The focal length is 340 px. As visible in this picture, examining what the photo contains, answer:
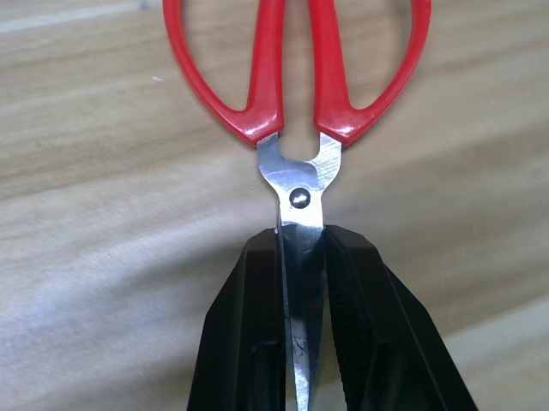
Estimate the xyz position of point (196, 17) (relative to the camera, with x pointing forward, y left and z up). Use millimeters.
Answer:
(120, 28, 68)

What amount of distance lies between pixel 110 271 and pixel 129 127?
4.7cm

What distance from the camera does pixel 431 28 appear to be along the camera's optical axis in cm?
12.6

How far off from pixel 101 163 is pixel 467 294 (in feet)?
0.417

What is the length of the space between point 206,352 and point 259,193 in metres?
0.057

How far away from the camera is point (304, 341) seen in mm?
96

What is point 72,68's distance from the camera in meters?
0.114

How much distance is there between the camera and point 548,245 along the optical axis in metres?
0.116

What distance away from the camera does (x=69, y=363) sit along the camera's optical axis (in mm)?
98

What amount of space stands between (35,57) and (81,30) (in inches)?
0.70

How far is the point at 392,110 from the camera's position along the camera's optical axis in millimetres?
118

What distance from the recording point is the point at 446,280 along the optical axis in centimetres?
11.1

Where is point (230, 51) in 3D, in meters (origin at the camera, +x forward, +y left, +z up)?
(0.118, 0.015, 0.054)

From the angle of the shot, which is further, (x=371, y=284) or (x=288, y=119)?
(x=288, y=119)

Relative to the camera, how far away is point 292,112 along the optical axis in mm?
114

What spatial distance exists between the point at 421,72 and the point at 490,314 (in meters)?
0.087

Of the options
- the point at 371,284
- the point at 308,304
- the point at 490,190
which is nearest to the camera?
the point at 371,284

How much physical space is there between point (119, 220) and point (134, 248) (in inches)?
0.40

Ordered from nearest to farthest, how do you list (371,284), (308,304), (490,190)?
(371,284)
(308,304)
(490,190)

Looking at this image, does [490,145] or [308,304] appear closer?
[308,304]

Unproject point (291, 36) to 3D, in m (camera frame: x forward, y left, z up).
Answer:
(0.120, -0.006, 0.061)

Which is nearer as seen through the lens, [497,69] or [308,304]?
[308,304]

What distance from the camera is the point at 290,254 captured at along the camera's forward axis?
0.323 feet
